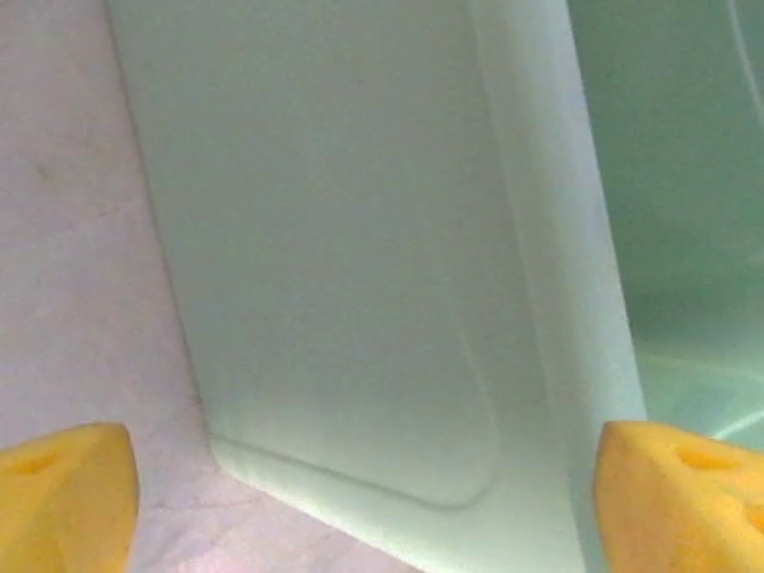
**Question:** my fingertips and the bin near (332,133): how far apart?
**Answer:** The gap is 11.0 cm.

